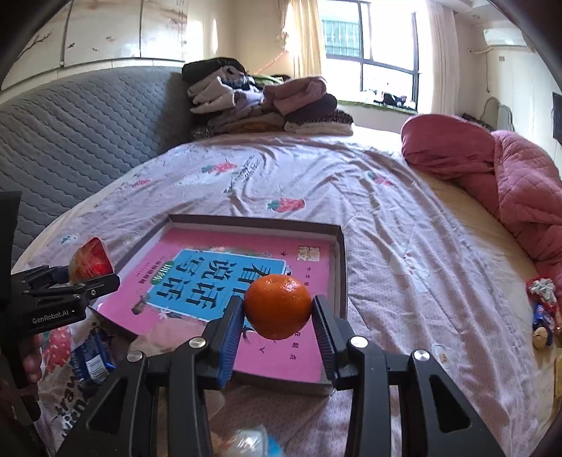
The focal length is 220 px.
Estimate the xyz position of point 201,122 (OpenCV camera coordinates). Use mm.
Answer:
(-506, -809, 1181)

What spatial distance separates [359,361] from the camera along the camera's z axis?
66 mm

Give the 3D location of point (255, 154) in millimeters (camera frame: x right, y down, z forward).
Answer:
(-79, -308, 678)

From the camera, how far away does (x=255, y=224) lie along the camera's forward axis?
335 mm

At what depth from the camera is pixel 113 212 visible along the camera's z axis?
17.14 inches

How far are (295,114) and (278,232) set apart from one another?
97.2 centimetres

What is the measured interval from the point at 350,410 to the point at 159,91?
1467 mm

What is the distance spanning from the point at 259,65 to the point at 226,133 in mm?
1719

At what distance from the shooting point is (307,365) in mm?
172

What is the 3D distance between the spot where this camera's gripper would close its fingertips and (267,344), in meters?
0.09

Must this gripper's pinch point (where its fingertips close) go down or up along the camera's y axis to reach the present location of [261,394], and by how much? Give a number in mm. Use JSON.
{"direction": "down", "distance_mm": 92}

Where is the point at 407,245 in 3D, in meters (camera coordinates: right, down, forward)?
(0.207, -0.001, 0.303)

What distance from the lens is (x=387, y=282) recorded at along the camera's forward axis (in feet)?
0.82

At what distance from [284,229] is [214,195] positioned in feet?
0.73

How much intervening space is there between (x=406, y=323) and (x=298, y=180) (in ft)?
1.32

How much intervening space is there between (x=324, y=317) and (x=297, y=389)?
10.0cm

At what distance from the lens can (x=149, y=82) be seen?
76.9cm

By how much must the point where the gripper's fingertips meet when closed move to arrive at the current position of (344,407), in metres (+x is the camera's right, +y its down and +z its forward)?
(0.054, 0.100, 0.009)

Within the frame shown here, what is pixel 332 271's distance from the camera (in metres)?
0.27

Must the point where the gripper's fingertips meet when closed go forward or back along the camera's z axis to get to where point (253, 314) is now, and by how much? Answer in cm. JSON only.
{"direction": "back", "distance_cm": 2.0}

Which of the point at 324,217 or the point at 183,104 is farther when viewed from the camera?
the point at 183,104

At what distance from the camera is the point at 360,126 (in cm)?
231.1

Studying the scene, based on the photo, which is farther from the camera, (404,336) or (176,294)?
(176,294)

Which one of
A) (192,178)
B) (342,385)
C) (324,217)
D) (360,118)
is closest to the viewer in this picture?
(342,385)

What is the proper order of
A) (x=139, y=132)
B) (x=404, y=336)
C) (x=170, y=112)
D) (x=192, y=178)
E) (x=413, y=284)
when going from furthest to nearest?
1. (x=170, y=112)
2. (x=139, y=132)
3. (x=192, y=178)
4. (x=413, y=284)
5. (x=404, y=336)

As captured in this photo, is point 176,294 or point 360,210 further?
point 360,210

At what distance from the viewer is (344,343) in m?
0.07
